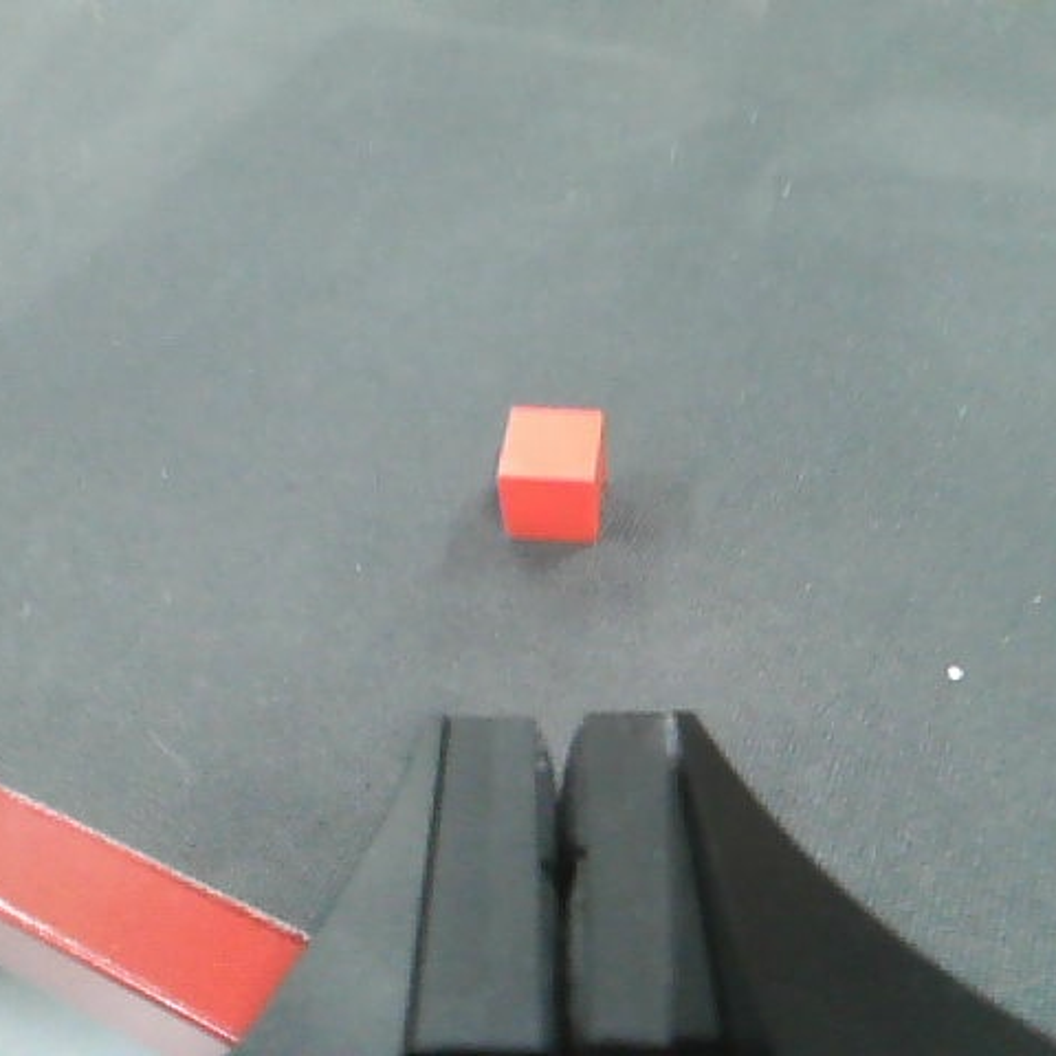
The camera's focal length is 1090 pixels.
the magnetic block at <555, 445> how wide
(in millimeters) 38
